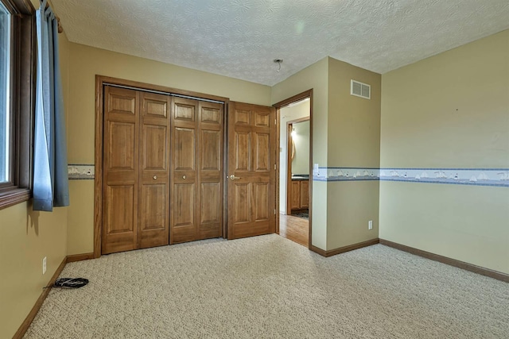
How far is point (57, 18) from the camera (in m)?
2.210
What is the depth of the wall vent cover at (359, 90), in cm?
325.8
